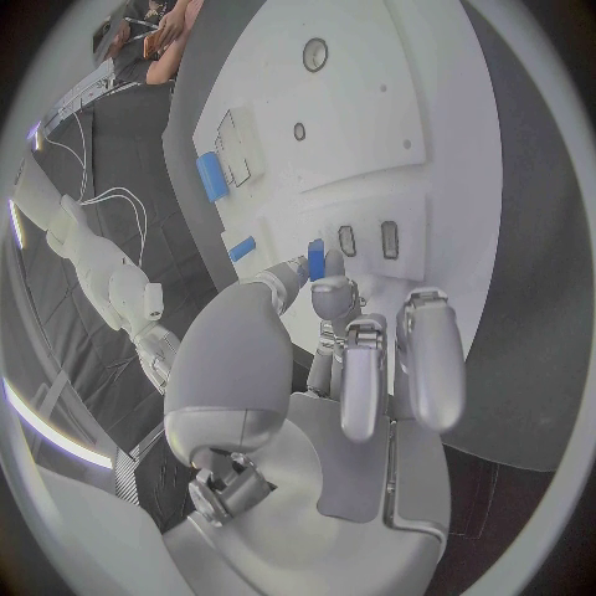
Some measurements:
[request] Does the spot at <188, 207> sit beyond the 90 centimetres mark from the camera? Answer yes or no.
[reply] No
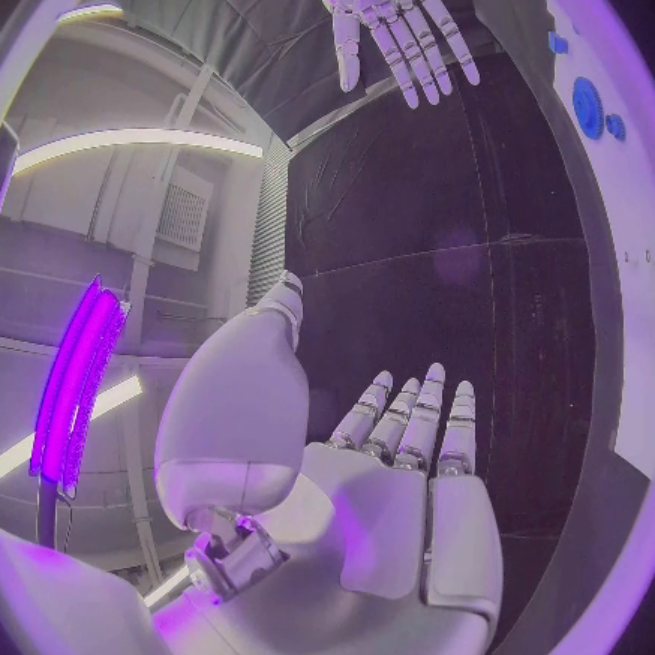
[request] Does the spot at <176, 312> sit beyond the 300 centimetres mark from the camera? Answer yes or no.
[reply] No
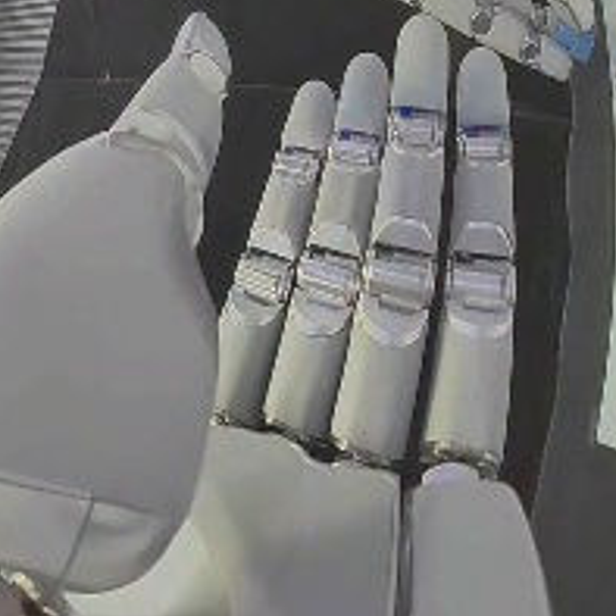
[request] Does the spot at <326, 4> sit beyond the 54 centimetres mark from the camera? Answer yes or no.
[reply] Yes
